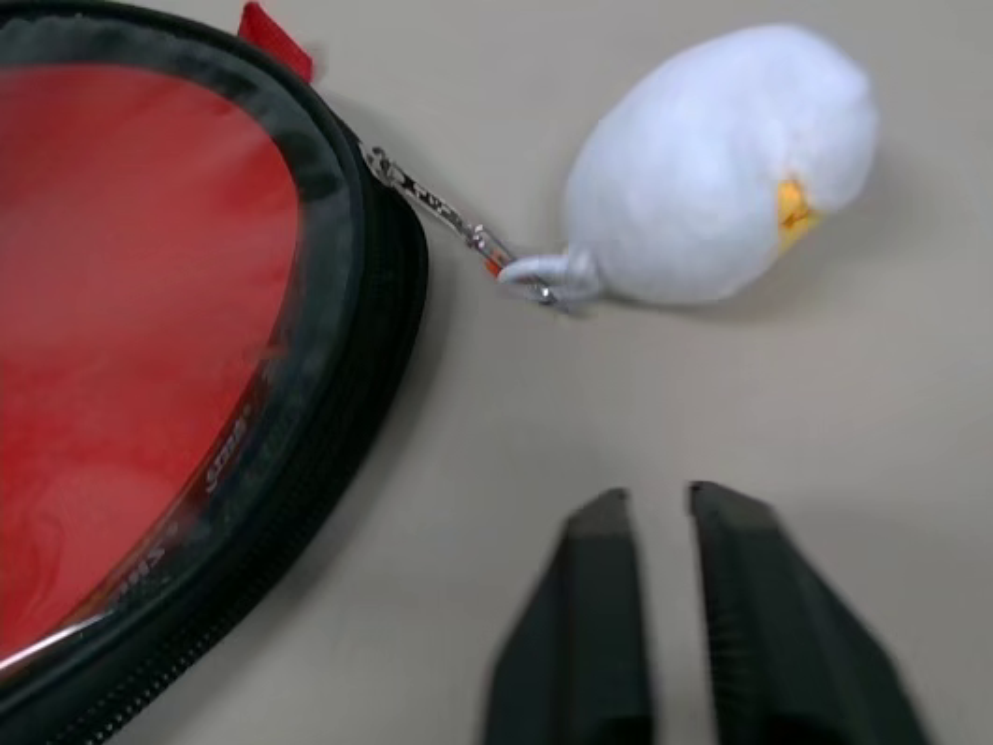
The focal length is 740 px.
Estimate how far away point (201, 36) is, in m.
0.177
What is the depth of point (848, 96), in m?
0.135
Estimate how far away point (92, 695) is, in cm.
12.1
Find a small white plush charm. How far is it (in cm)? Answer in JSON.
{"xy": [720, 169], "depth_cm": 13.3}
